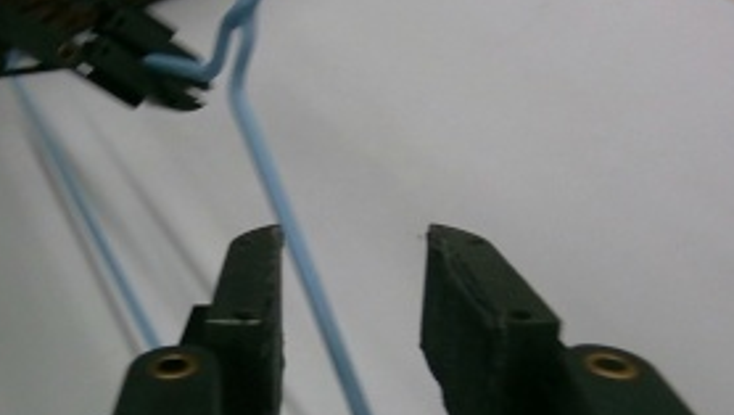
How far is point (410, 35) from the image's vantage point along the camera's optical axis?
373 millimetres

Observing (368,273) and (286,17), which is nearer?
(368,273)

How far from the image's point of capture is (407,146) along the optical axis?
1.035 ft

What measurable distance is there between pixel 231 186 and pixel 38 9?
0.604 ft

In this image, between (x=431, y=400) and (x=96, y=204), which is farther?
(x=96, y=204)

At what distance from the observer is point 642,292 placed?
26.4 centimetres

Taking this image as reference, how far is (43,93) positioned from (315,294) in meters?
0.23

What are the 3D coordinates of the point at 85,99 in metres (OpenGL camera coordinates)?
(-0.172, 0.067, -0.339)

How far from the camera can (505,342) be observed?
0.08 metres

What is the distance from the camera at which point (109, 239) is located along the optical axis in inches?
10.94

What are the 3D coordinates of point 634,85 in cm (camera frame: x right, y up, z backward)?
(14.9, 6.8, -34.3)

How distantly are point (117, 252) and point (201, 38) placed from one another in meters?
0.17

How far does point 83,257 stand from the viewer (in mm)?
270

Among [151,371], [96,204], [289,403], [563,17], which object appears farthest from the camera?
[563,17]

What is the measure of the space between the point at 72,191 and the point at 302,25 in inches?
7.13

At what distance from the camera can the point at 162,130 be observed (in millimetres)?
323

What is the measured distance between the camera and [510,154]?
0.31 meters

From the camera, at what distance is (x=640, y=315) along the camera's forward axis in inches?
10.11

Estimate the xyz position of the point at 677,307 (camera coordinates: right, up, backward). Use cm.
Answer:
(13.2, -4.4, -25.9)

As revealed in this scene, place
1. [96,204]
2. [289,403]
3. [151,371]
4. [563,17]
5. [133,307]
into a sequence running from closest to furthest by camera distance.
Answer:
[151,371], [289,403], [133,307], [96,204], [563,17]

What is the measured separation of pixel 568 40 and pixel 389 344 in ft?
0.76

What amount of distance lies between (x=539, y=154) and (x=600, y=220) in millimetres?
48

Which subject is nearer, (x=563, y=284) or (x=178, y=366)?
(x=178, y=366)
